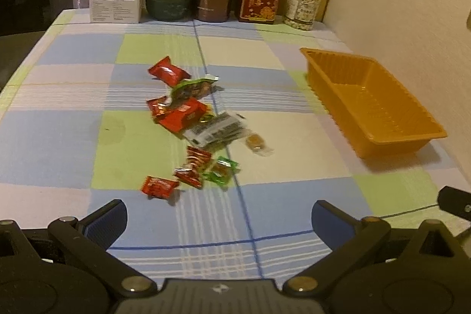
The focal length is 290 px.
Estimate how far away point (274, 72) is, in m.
0.575
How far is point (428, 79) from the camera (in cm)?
50.5
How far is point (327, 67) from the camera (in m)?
0.552
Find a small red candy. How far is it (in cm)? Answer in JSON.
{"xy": [154, 187], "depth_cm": 30.6}
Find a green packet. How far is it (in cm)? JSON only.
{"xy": [196, 87], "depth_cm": 45.9}
